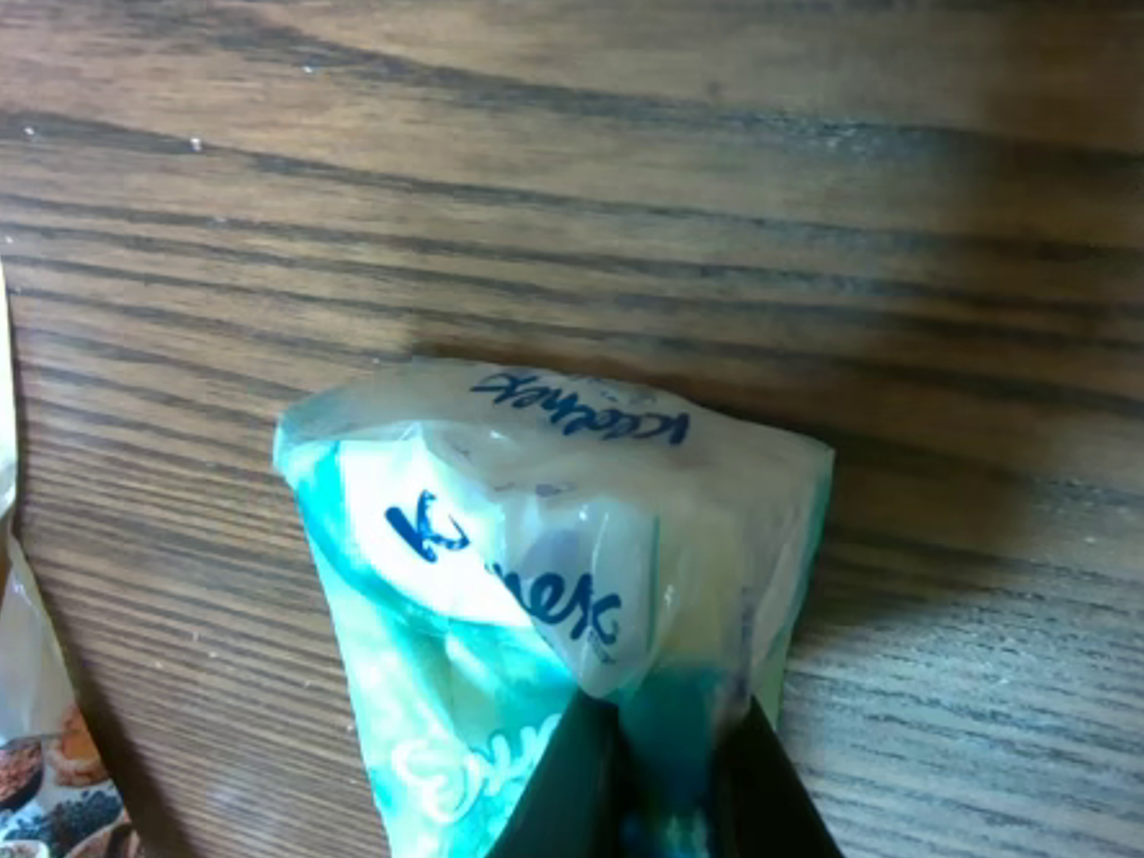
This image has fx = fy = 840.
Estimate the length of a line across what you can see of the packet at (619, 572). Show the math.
Actual size ≈ 5.8 cm
Edges: (343, 653), (820, 514)
Apparent size = sqrt((820 - 343)^2 + (653 - 514)^2) = 497 px
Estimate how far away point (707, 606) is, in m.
0.078
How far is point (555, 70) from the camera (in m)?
0.080
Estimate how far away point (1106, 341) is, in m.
0.076
